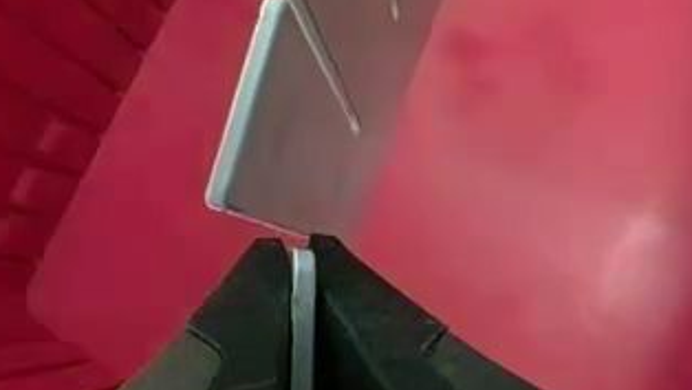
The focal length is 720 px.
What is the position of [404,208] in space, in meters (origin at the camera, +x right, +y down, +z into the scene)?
(0.032, 0.007, 0.430)

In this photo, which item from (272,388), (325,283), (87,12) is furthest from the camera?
(87,12)

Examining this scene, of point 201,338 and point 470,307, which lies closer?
point 201,338

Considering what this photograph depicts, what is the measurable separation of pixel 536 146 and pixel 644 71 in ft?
0.229

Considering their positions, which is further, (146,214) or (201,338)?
(146,214)

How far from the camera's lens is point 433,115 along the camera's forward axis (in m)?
0.435

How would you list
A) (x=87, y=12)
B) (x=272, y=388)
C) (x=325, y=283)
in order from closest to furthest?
(x=272, y=388) → (x=325, y=283) → (x=87, y=12)

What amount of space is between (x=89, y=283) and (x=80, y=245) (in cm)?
2.5

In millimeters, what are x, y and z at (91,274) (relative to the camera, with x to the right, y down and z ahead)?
(-165, 52, 447)

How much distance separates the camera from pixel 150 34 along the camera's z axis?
1.502 feet

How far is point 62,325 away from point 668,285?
351mm

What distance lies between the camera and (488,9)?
1.440 feet

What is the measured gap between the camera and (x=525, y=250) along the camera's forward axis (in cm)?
41.4

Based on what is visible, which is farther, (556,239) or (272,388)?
(556,239)

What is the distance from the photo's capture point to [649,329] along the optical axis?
0.400 meters

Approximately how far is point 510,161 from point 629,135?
0.062 metres

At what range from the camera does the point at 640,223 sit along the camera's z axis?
40.7 cm

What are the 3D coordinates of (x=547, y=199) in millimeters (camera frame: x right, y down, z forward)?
(108, 2, 417)

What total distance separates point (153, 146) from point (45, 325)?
0.446 feet

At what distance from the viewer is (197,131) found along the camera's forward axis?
17.89 inches

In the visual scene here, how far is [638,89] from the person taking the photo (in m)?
0.417

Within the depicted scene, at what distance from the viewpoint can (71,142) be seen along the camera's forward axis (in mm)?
424

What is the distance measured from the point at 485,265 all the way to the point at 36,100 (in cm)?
26.6
